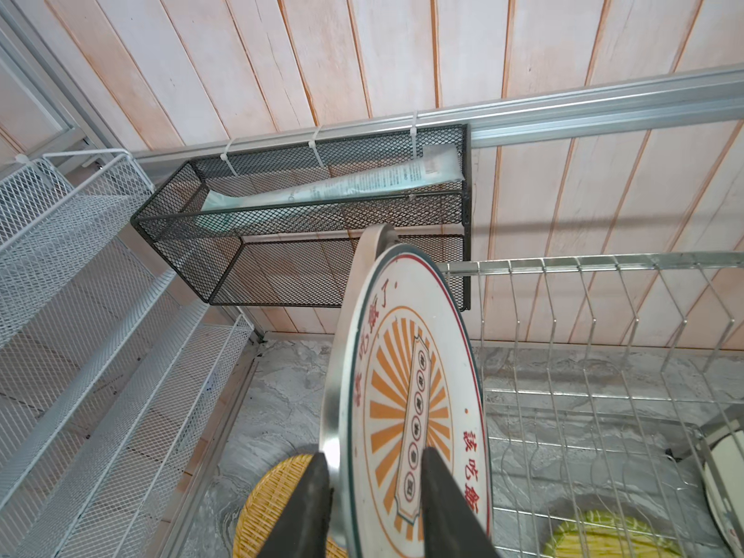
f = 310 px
Before grasping the upright sunburst plate seen at <409, 386>, should you move the gripper right?
Yes
Tell me how far into the scene the upright sunburst plate seen at <409, 386> sits, measured from the camera. Give it in centimeters.
It's about 15.5 cm away.
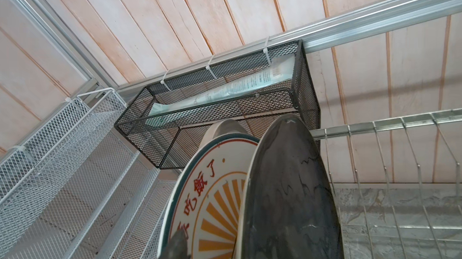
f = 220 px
Before grasping the sunburst plate seen at <214, 218>, should you move the gripper right?
No
Tell me how far into the scene the sunburst plate seen at <214, 218> sits, measured from the camera. Give it in centimeters.
It's about 16.9 cm away.
